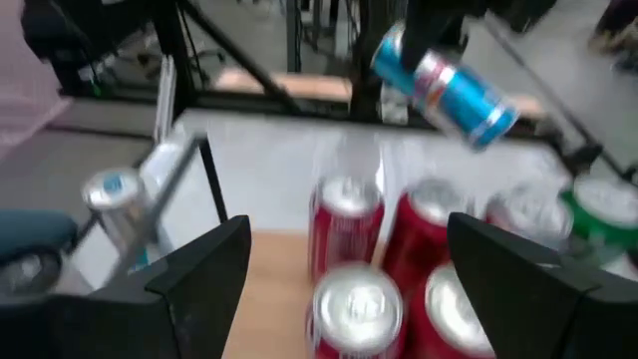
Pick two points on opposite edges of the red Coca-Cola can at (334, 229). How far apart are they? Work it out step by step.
Real size ≈ 6.0 cm
Edge pixels: (309, 228), (379, 231)
Apparent size = sqrt((379 - 309)^2 + (231 - 228)^2) = 70 px
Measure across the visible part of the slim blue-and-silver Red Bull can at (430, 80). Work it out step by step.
Real size ≈ 13.7 cm
Edge pixels: (379, 45), (504, 132)
Apparent size = sqrt((504 - 379)^2 + (132 - 45)^2) = 152 px
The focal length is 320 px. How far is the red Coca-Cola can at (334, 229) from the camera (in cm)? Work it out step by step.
Distance = focal length * real size / apparent size = 320 * 6.0 / 70 = 27.4 cm
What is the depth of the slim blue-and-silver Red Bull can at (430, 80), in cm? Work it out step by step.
Distance = focal length * real size / apparent size = 320 * 13.7 / 152 = 28.8 cm
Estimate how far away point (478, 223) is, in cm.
9.3
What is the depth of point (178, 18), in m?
0.54
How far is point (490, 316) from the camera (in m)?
0.08
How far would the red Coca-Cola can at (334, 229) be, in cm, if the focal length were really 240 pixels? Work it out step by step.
Distance = focal length * real size / apparent size = 240 * 6.0 / 70 = 20.6 cm
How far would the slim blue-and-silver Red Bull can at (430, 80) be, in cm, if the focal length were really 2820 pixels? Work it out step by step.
Distance = focal length * real size / apparent size = 2820 * 13.7 / 152 = 254.2 cm
